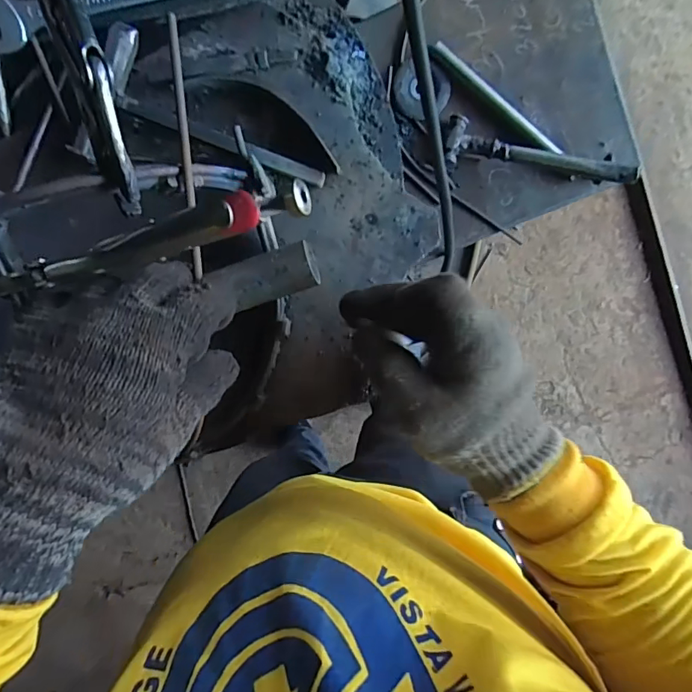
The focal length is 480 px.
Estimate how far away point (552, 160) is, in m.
0.592
